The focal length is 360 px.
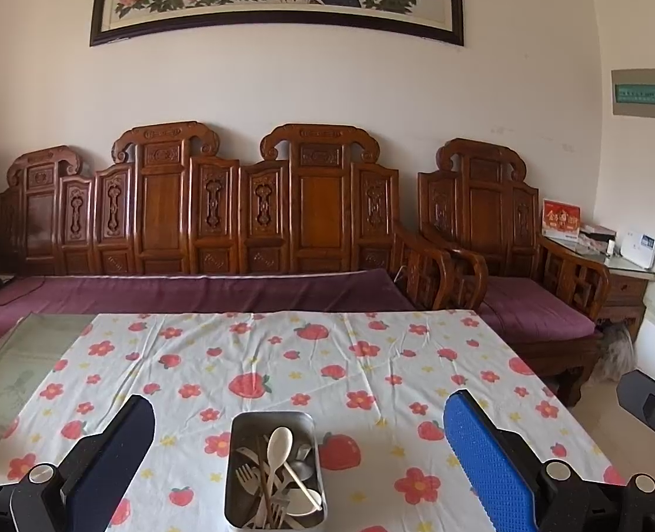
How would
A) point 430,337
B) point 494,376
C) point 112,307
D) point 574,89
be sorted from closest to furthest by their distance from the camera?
point 494,376, point 430,337, point 112,307, point 574,89

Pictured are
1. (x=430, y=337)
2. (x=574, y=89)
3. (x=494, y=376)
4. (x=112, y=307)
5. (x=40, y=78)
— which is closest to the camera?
(x=494, y=376)

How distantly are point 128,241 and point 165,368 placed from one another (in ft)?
3.330

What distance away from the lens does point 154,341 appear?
0.757 m

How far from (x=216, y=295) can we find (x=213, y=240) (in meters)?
0.325

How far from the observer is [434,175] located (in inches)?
62.79

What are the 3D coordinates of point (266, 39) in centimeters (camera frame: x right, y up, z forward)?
(-25.1, 102.2, 137.3)

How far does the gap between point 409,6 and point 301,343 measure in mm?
1581

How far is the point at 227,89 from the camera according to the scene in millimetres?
1426

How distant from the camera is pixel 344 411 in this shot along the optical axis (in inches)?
23.40

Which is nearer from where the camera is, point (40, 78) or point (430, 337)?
point (430, 337)

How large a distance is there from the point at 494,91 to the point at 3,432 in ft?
7.119

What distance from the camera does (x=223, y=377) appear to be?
66.0 cm

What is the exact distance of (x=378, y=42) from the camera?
142.4 centimetres

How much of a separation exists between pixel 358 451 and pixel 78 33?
6.765ft

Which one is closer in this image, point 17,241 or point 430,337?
point 430,337

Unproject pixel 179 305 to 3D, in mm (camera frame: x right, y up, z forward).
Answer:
(-510, -134, 1173)

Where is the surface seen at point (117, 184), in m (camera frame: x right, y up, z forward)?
(-0.948, 0.393, 1.424)

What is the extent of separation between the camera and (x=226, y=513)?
1.075 feet

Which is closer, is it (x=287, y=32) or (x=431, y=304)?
(x=431, y=304)

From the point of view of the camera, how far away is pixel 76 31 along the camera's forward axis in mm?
1194

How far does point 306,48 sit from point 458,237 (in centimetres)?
110.8

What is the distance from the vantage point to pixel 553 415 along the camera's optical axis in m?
0.569
